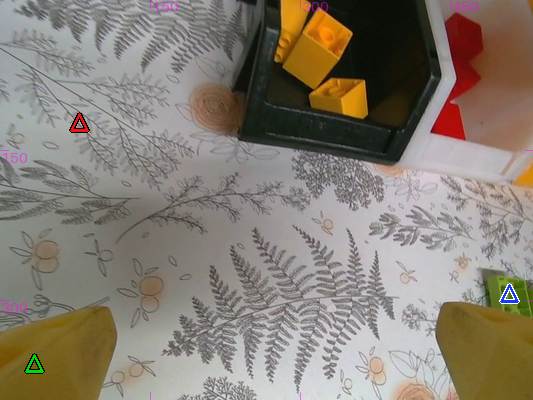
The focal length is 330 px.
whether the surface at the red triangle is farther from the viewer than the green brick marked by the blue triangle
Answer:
Nope.
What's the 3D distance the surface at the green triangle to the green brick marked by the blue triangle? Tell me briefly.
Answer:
Looks like 321 millimetres.
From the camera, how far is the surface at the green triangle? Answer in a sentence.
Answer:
The surface at the green triangle sits about 64 millimetres away.
